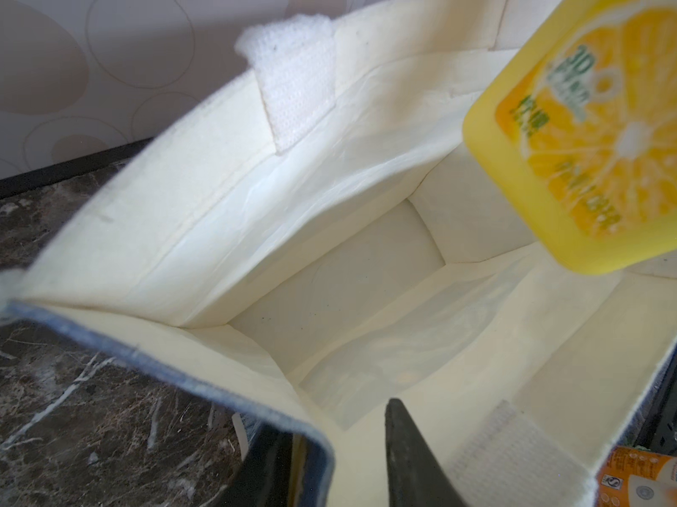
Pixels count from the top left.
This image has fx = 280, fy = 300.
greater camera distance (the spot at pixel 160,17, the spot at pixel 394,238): The spot at pixel 394,238.
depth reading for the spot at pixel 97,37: 27.6 centimeters.
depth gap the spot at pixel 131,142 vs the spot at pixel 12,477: 14.3 centimeters.
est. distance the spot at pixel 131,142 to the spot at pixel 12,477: 35.0 centimeters.
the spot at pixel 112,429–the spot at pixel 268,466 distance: 30.6 centimeters.
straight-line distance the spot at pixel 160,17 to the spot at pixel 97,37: 6.3 centimeters.
